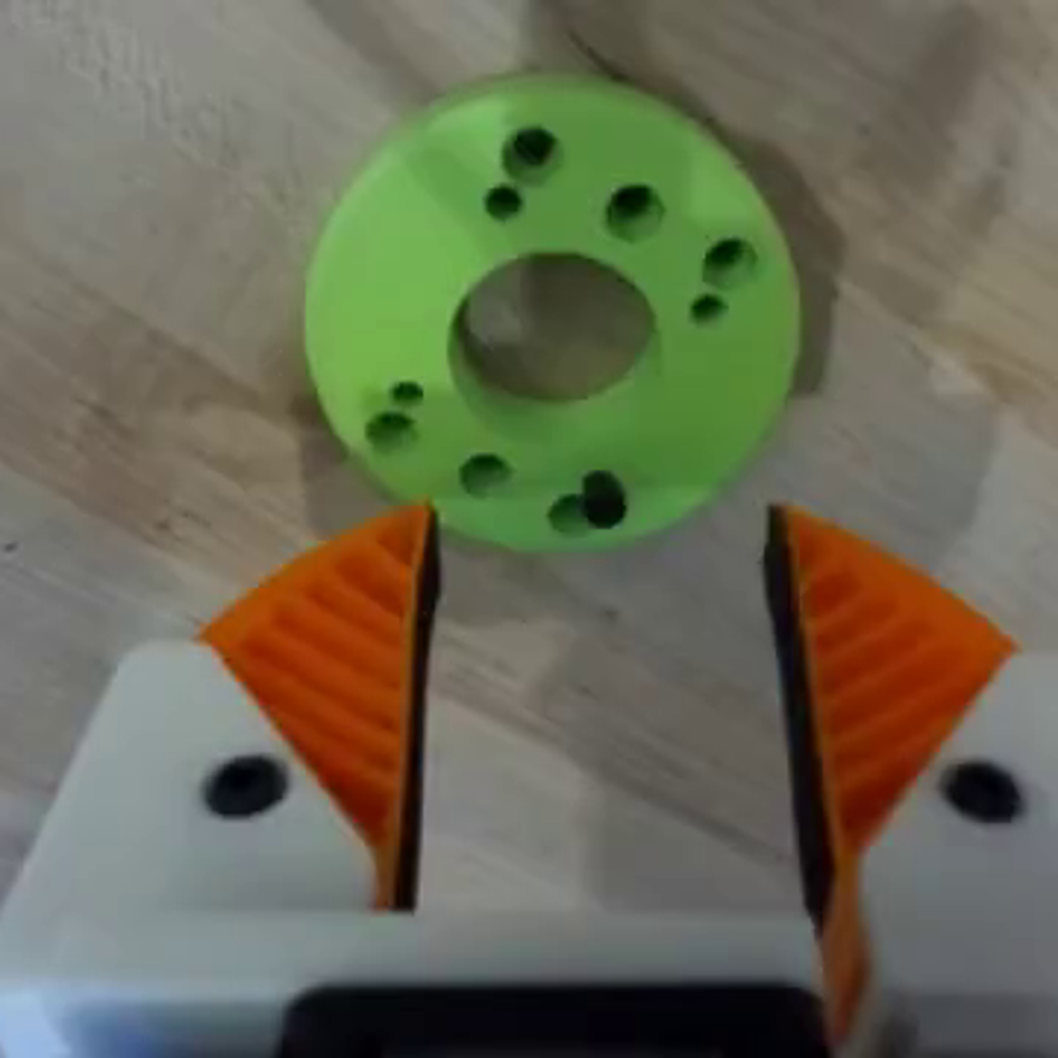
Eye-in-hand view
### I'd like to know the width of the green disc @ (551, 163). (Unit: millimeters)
~87 mm

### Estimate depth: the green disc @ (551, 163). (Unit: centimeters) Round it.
~18 cm

